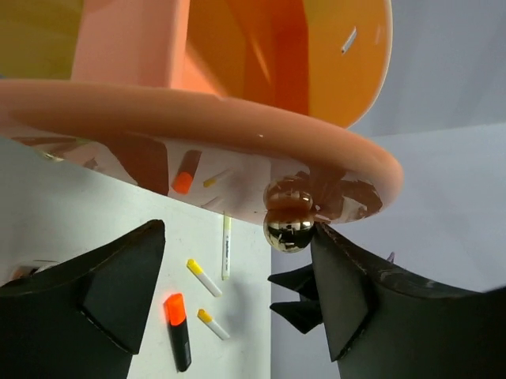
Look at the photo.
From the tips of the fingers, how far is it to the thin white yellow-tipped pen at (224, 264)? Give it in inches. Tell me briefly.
Around 17.6in, I'd say.
